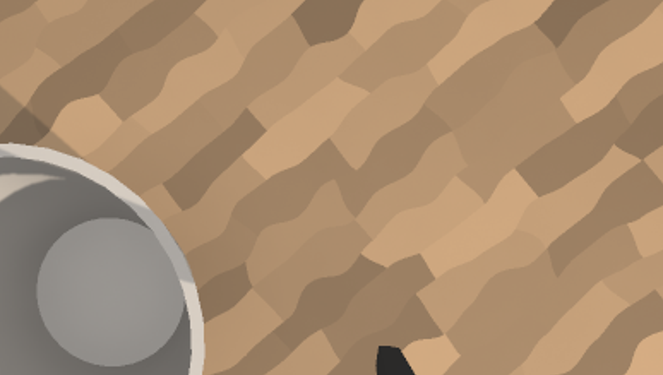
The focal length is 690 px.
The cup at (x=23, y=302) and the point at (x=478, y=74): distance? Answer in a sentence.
Measured point to point, the cup at (x=23, y=302) and the point at (x=478, y=74) are 190mm apart.
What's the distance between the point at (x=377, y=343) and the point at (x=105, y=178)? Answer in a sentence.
A string stretched from the point at (x=377, y=343) to the point at (x=105, y=178) would measure 149mm.
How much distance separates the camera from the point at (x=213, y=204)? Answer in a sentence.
The distance between the lens and the point at (x=213, y=204) is 263mm.
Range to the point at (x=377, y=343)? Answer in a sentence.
The distance from the camera to the point at (x=377, y=343) is 267mm.
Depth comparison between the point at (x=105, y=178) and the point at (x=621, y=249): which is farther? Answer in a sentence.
In this photo, of the point at (x=105, y=178) and the point at (x=621, y=249), the more distant one is the point at (x=621, y=249).
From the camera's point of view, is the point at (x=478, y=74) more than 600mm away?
No
